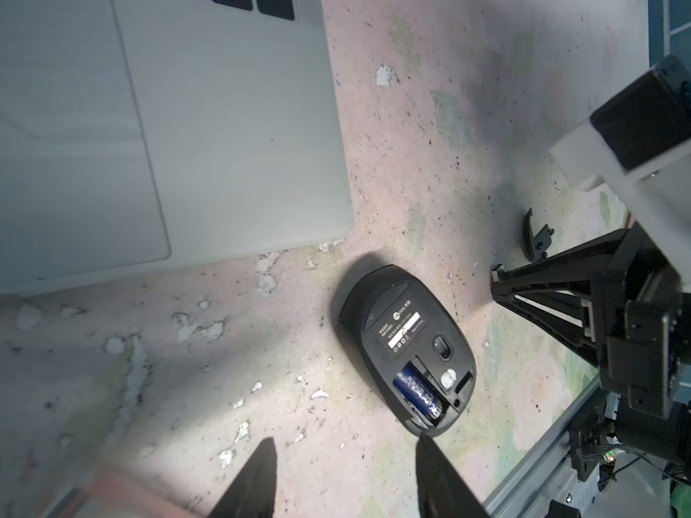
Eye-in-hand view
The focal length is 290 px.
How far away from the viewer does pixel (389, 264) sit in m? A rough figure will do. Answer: 0.17 m
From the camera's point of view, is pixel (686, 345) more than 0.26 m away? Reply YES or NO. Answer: NO
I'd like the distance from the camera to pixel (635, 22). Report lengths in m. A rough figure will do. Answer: 0.40 m
